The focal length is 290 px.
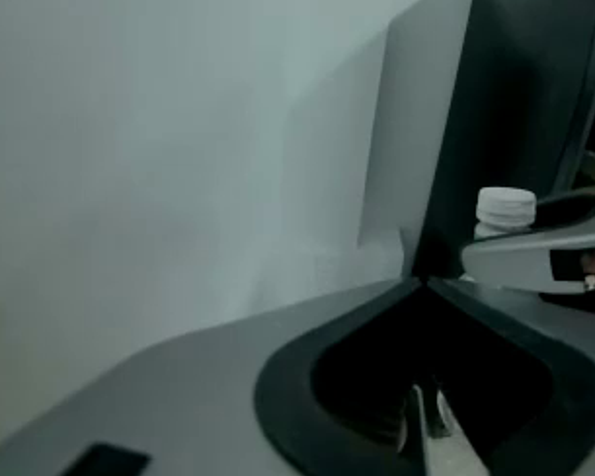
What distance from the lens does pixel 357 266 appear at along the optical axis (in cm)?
68.6

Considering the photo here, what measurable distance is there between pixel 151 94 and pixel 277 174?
27.0cm

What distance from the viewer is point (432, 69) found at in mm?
477

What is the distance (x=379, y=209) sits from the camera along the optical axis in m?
0.693

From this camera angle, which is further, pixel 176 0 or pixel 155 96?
pixel 155 96

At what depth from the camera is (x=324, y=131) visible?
516 mm

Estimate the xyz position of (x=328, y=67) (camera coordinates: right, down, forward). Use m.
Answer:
(0.037, -0.282, 0.447)

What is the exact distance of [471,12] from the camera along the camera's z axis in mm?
384

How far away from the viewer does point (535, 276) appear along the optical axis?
136 mm

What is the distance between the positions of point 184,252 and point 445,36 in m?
0.717

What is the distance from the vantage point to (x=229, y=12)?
40.7 cm

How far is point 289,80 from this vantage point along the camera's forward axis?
0.466 meters

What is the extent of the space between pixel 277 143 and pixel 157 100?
23.0 cm

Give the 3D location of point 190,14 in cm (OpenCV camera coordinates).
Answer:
(-20.6, -33.7, 41.3)

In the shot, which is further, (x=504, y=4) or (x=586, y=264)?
(x=504, y=4)

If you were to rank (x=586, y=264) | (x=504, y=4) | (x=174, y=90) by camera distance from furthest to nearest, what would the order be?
(x=174, y=90), (x=504, y=4), (x=586, y=264)

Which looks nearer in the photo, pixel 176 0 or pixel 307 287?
pixel 176 0

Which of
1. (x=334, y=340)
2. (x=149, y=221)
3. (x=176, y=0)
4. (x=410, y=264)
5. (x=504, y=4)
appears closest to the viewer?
(x=334, y=340)

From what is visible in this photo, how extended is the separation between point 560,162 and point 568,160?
1.0 cm

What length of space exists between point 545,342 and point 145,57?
2.009ft

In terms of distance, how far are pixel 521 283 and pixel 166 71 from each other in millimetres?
576

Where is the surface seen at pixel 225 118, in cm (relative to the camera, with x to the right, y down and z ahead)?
(-13.6, -19.9, 51.3)

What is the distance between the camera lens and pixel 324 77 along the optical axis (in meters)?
0.458
